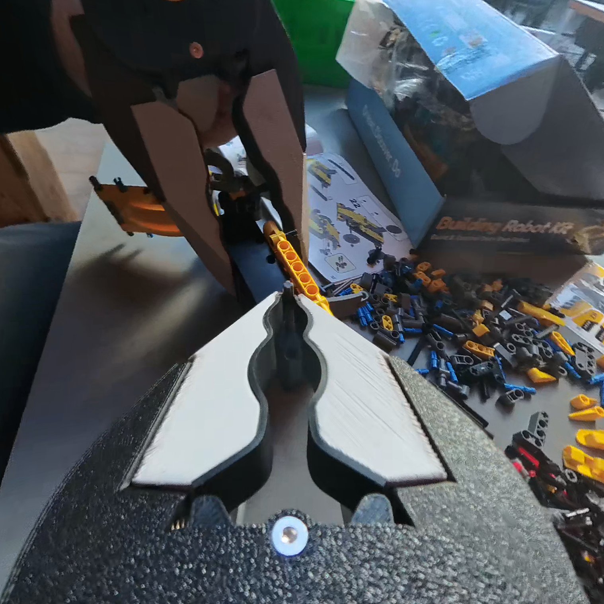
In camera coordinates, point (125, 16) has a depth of 6 in.
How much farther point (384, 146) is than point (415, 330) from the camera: 5 in.
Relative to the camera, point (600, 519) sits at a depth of 7 in.
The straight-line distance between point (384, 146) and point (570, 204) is 7 in.
